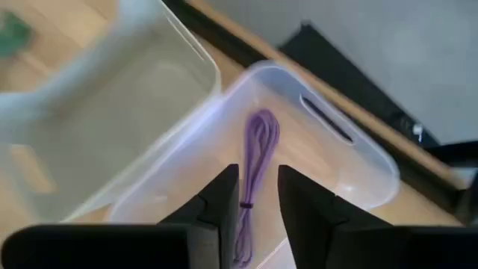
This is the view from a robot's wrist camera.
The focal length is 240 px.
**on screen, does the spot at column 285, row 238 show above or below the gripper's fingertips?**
Below.

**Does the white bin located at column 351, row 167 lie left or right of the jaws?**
right

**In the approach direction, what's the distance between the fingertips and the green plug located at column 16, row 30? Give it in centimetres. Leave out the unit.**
24.9

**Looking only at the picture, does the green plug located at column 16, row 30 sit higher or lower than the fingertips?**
Higher.

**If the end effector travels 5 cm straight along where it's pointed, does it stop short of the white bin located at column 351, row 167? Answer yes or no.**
Yes.

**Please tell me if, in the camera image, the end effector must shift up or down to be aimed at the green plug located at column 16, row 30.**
up

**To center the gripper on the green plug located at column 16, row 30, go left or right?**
left

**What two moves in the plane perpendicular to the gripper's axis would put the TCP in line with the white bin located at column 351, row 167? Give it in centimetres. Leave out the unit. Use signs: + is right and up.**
10.7, -6.4

